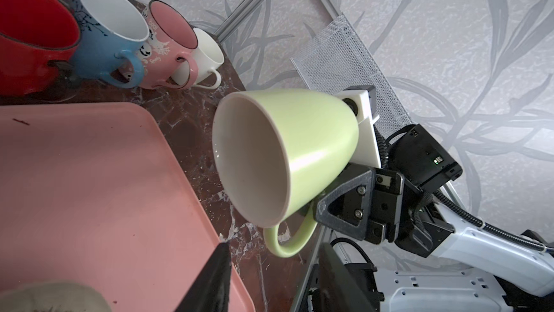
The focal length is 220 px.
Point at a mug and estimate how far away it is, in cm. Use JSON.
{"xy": [285, 135], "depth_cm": 11.5}
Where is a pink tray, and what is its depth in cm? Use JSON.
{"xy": [88, 210], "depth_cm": 23.9}
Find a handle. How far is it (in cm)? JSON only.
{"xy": [288, 249], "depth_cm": 15.7}
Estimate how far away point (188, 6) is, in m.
0.64
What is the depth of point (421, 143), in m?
0.26
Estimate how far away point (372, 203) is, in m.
0.21
